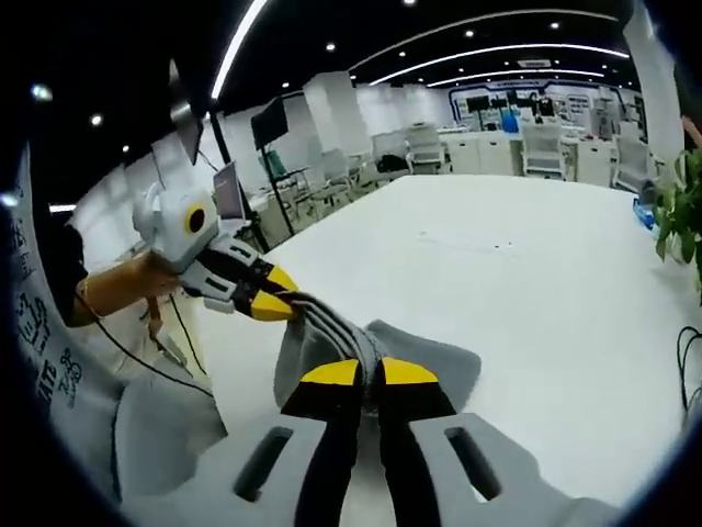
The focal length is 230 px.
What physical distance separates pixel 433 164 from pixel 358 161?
1.520m

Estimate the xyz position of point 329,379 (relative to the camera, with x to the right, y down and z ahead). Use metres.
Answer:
(-0.014, 0.050, 0.085)

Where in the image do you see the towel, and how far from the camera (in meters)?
(434, 356), 0.283 meters

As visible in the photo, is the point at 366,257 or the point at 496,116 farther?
the point at 496,116

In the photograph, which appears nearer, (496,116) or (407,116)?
(496,116)

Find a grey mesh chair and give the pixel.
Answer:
[155, 428]

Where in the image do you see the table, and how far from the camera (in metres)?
(528,262), 0.370 metres

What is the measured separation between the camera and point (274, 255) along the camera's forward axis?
0.768m

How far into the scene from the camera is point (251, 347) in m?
0.395

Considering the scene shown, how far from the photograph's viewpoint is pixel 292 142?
14.763ft

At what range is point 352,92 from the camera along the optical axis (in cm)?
394.9

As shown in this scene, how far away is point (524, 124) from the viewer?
1809 mm

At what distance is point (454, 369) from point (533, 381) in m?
0.109

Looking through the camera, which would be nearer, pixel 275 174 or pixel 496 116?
pixel 275 174

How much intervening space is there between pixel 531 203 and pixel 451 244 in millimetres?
342

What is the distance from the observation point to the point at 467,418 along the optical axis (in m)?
0.051

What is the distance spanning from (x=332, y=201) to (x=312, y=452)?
3.417 meters

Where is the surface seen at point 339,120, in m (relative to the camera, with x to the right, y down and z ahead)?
(-0.449, -2.563, 3.865)

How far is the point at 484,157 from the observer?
87.56 inches

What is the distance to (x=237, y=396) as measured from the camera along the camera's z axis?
0.293m
